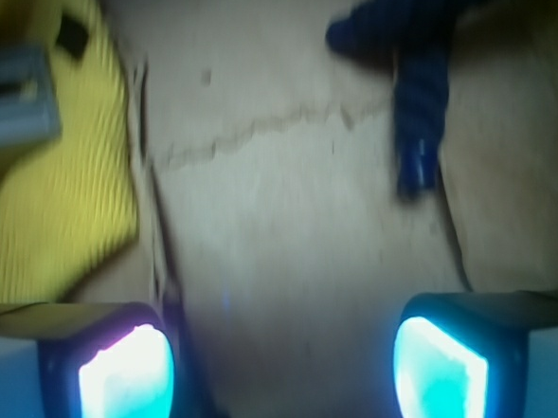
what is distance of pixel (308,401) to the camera 11.6 cm.
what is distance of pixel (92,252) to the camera 11.5 cm.
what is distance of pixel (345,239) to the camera 12.9 cm.
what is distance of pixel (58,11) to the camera 12.5 cm.
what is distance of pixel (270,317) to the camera 12.2 cm.
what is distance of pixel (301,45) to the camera 14.7 cm.
